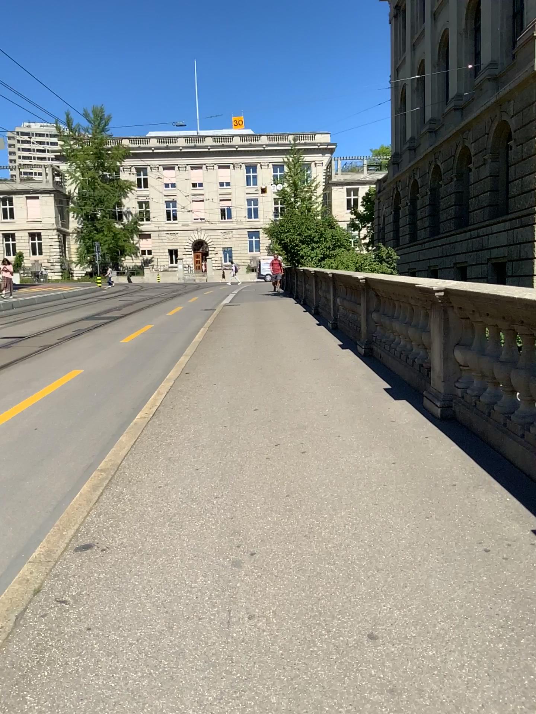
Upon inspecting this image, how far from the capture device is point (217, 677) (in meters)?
1.98

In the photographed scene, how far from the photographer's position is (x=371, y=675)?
1.94 m

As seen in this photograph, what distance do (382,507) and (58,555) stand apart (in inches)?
64.8

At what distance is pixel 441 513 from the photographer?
9.97ft

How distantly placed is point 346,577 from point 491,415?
1.93 meters

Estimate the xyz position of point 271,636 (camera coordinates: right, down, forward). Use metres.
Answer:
(0.01, 1.02, 2.17)

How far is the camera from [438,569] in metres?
2.53

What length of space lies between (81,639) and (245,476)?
154 centimetres

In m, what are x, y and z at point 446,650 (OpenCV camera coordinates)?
(0.61, 1.01, 2.03)

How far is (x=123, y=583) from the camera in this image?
102 inches

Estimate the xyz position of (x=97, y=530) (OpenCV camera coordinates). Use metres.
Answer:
(-0.88, 0.90, 3.07)

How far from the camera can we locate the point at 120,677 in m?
2.00

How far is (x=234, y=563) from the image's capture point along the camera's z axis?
106 inches

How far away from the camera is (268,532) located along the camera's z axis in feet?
9.82

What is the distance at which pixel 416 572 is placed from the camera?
2523 millimetres
